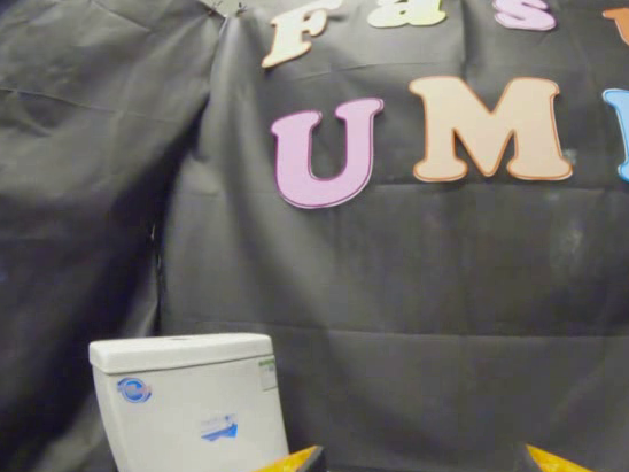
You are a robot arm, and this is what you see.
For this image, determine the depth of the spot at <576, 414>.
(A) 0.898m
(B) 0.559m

B

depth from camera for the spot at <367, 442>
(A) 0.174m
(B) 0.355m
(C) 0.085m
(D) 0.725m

D

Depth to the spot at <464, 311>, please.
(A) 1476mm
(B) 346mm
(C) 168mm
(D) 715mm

D

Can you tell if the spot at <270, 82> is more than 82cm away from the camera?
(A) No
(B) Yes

B

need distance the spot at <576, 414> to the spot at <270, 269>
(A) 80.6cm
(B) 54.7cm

A

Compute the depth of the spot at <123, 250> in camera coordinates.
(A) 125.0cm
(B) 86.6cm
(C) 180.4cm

B

